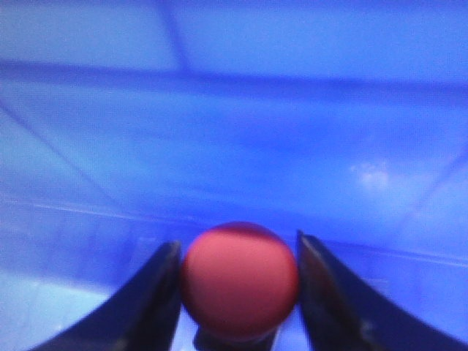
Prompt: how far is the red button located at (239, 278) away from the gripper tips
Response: 1.2 cm

